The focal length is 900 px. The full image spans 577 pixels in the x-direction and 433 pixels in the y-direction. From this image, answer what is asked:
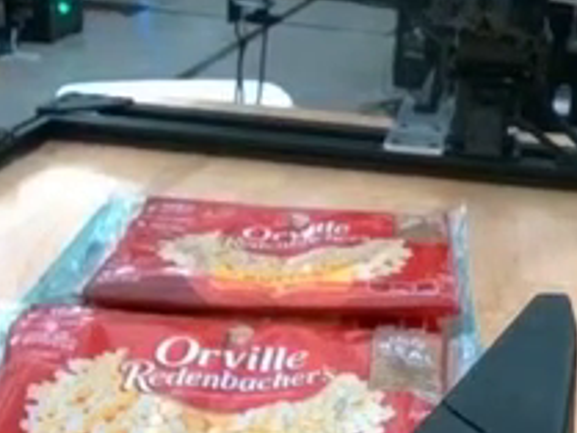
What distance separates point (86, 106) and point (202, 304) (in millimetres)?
500

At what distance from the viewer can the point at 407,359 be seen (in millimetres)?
338

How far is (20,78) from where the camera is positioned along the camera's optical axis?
4355 mm

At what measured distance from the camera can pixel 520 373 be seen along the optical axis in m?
0.08

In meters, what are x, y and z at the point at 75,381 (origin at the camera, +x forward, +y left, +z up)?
(0.322, 0.067, -0.054)

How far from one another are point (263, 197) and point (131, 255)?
11.07 inches

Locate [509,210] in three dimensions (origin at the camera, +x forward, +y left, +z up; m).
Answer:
(0.678, -0.171, 0.004)

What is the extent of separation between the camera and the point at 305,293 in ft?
1.28

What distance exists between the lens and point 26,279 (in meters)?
0.56

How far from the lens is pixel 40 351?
1.099 feet

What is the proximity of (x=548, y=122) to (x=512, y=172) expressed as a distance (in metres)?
0.08

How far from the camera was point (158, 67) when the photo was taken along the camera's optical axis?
470.1cm

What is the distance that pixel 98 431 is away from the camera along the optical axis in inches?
11.87

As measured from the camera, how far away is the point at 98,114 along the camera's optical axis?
0.83 meters

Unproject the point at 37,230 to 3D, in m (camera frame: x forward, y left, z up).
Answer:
(0.631, 0.155, -0.008)

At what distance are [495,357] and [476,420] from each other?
0.57 inches
